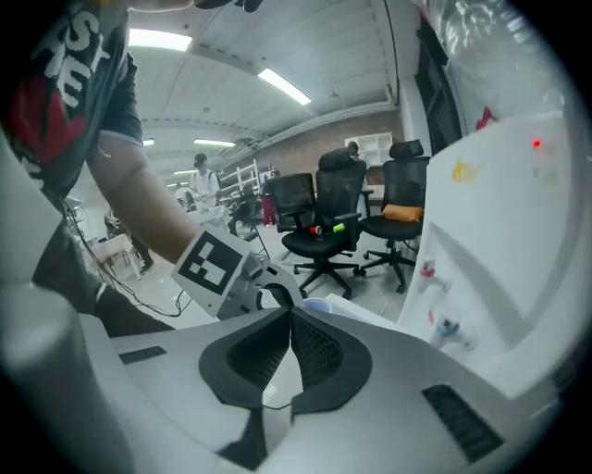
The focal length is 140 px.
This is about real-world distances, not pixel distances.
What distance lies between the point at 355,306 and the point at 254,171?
14.431ft

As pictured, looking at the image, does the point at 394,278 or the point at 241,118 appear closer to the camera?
the point at 394,278

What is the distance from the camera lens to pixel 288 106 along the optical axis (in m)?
2.402

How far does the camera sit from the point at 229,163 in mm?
4625

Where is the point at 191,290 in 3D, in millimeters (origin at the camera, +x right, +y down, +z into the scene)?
(-106, 54, 117)

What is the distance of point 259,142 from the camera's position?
146.97 inches

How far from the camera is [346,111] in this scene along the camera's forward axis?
2293 mm

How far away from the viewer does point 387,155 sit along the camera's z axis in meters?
2.322

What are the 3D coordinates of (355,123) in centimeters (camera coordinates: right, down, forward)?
(134.2, -256.7, 250.0)

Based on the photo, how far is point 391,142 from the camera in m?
2.175

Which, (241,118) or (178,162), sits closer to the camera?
(241,118)

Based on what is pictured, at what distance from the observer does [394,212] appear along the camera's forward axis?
1.102 m

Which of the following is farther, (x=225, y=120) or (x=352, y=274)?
(x=225, y=120)

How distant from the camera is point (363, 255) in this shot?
1.501m

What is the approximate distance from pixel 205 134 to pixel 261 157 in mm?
1839

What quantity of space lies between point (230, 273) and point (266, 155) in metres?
4.752

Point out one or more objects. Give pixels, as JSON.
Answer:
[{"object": "cup", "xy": [316, 306]}]

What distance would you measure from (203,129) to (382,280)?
4.261 m
